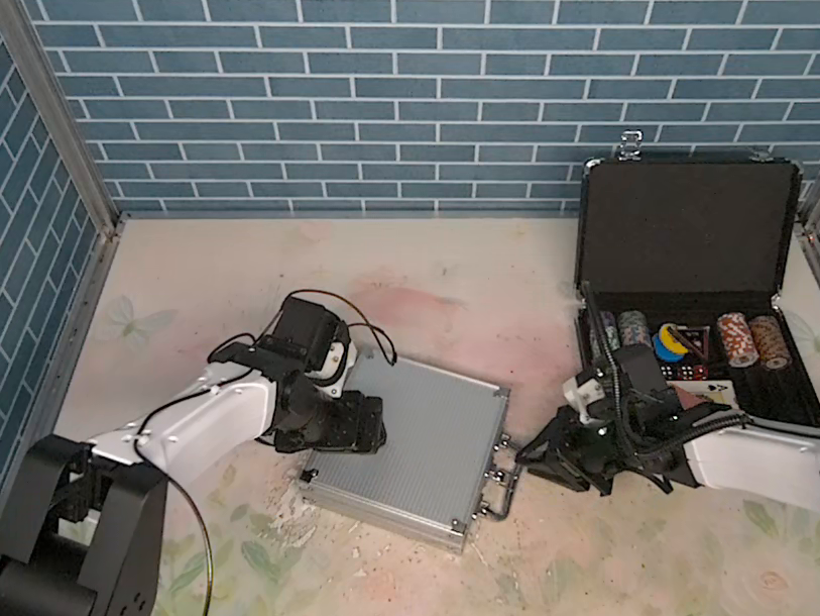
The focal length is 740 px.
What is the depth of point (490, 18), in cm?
99.6
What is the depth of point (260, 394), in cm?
63.2
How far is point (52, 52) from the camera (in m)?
1.031
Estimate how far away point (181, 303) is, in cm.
112.1
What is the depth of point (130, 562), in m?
0.459
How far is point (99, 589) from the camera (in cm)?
45.3
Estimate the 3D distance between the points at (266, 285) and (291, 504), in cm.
35.2
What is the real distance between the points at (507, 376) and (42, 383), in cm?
67.5
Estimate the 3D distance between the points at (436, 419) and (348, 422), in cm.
14.3
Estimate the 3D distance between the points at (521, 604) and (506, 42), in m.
0.717
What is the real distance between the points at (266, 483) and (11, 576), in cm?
48.3
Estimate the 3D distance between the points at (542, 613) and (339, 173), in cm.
71.9
